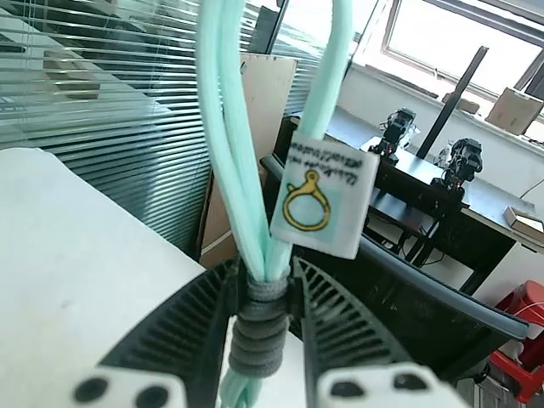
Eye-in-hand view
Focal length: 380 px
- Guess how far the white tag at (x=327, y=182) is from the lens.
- 4.3 inches
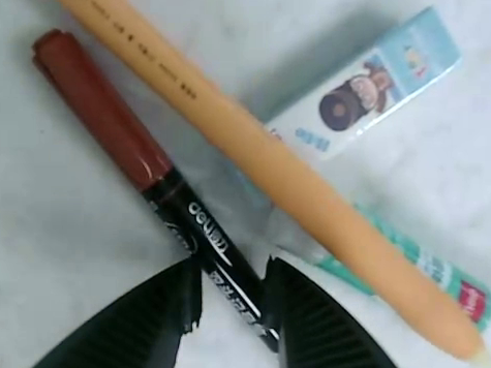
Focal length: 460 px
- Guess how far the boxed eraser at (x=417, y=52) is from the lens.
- 4.2 inches
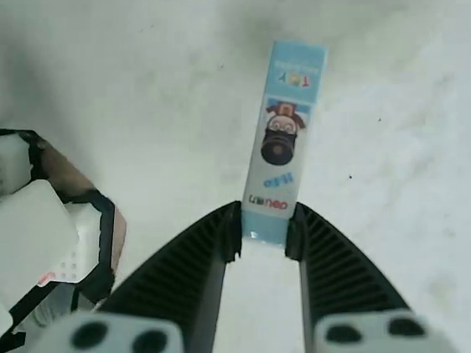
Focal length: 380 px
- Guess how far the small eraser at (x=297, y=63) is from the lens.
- 4.9 inches
